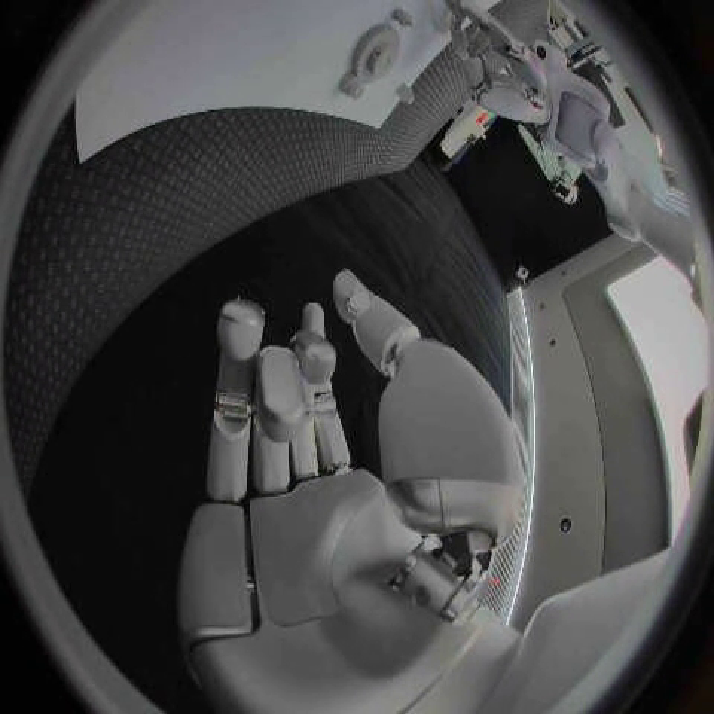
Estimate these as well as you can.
1. Work out how far the point at (326, 173) is from the camera's viewpoint. No need to be exact. Use a full sentence.
In camera coordinates, the point at (326, 173) has a depth of 0.3 metres.
2. Need the farther of the point at (394, 217) and the point at (481, 217) from the camera. Use a full sentence.
Of the point at (394, 217) and the point at (481, 217), the one sitting further away is the point at (481, 217).
3. Work out which of the point at (451, 256) and the point at (336, 133) is closer to the camera. Use a full sentence.
Between the point at (451, 256) and the point at (336, 133), the one that comes first in depth is the point at (336, 133).
4. I'd like to know the distance between the point at (326, 173) and the point at (414, 283). No need to be exact. Use a full sentence.
The real-world distance between the point at (326, 173) and the point at (414, 283) is approximately 1.0 metres.
5. Which lies at a shorter distance from the camera: the point at (414, 283) or the point at (421, 198)? Use a full sentence.
Of the point at (421, 198) and the point at (414, 283), the one nearer the lens is the point at (414, 283).
6. How far is the point at (451, 256) from the point at (394, 217)? No need to be exact. Use a full sentence.
The actual distance between the point at (451, 256) and the point at (394, 217) is close to 0.7 metres.
